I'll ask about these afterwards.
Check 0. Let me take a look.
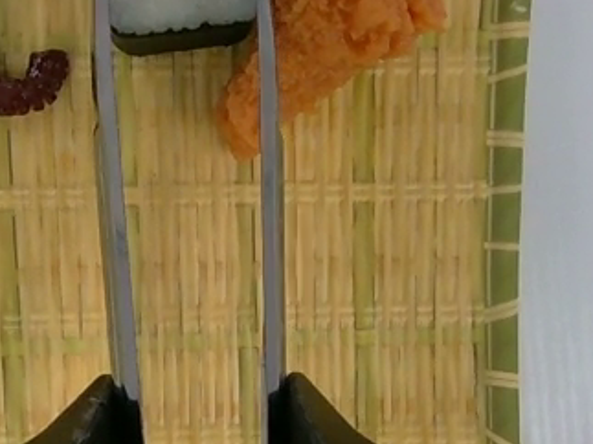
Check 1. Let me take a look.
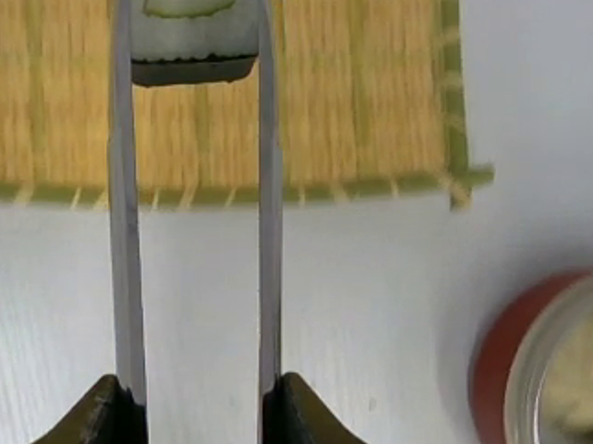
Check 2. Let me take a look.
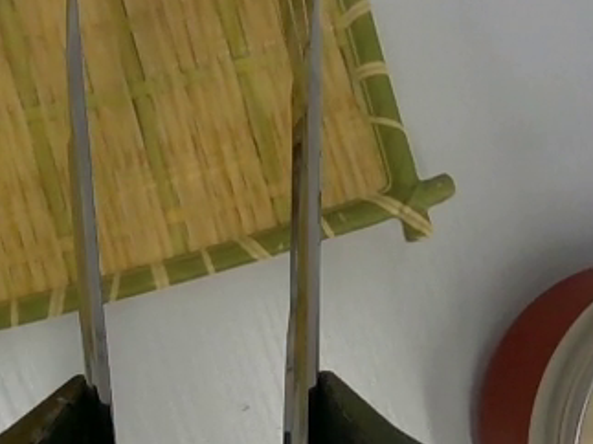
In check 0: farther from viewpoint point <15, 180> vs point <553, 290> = point <553, 290>
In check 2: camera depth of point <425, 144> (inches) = 10.3
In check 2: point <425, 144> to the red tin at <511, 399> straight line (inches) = 3.6
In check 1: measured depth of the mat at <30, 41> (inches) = 11.5
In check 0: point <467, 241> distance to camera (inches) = 8.6
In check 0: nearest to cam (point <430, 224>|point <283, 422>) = point <283, 422>
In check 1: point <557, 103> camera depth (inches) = 14.0
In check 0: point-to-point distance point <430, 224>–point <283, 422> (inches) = 3.9
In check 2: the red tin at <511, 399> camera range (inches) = 9.5
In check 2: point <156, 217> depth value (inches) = 9.0
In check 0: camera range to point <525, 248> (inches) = 9.1
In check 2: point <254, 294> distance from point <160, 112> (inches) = 2.6
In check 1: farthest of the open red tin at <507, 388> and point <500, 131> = point <500, 131>
